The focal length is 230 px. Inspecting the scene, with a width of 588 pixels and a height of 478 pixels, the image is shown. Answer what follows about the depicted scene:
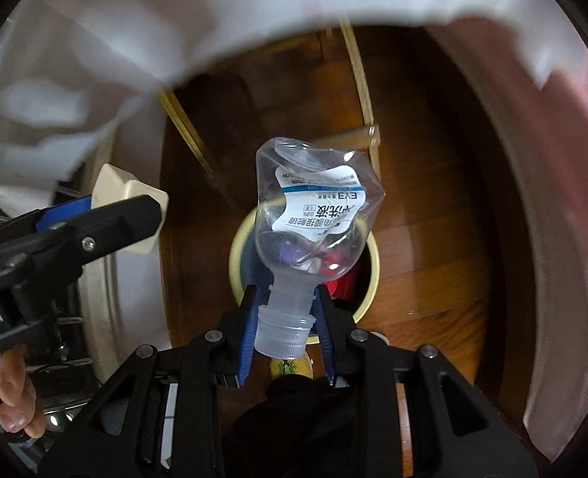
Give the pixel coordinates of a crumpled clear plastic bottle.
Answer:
(313,210)

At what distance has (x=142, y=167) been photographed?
1.975 ft

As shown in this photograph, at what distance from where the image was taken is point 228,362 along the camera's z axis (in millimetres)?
69

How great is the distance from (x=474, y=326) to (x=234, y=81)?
3.703ft

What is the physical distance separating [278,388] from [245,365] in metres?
0.519

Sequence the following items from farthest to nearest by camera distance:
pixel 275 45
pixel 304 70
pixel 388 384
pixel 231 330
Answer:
1. pixel 304 70
2. pixel 275 45
3. pixel 231 330
4. pixel 388 384

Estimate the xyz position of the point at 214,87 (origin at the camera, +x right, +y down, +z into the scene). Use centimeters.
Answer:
(-33.1, -62.7, 78.4)

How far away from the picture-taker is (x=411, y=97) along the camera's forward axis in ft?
1.842

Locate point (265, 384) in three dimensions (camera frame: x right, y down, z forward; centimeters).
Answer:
(-8.2, 44.0, 60.7)

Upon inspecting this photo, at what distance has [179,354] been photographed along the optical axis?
6.9 centimetres

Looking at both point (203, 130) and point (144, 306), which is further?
point (203, 130)

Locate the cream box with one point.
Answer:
[131, 191]

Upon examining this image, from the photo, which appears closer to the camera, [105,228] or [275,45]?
[105,228]

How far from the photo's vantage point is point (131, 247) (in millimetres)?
90

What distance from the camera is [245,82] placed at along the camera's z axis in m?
0.740

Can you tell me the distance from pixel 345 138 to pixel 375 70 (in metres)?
0.421

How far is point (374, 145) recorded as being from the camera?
0.456 metres

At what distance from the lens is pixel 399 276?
1.769 feet
